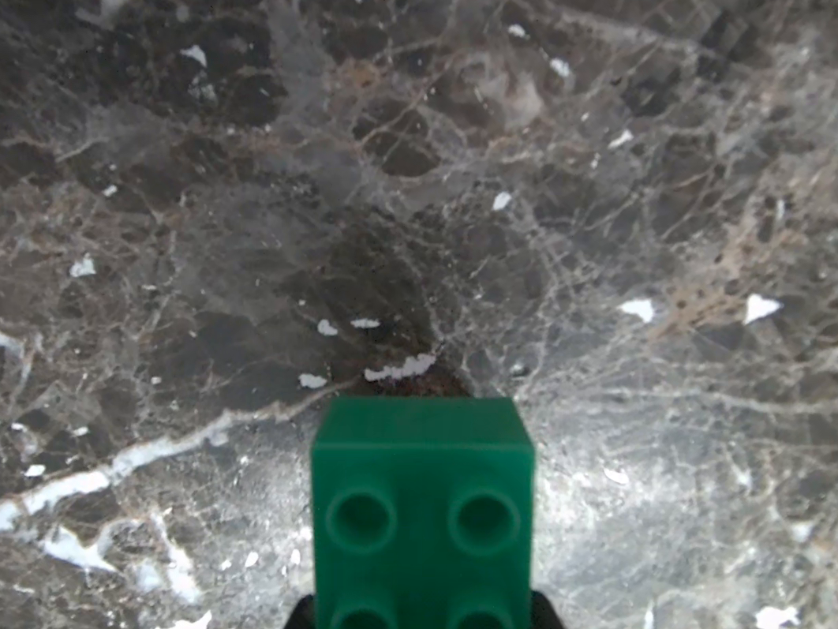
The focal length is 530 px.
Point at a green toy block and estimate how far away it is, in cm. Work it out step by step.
Position in the image: (419, 466)
Edges: (316, 600), (529, 600)
Span in the image = 529 − 316 = 213 px
Real span ≈ 3.0 cm
Distance from the camera = focal length × real span ÷ span in the image = 530 × 3.0 ÷ 213 = 7.5 cm
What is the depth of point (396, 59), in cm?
11.8
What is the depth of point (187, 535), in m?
0.140
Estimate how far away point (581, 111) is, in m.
0.119
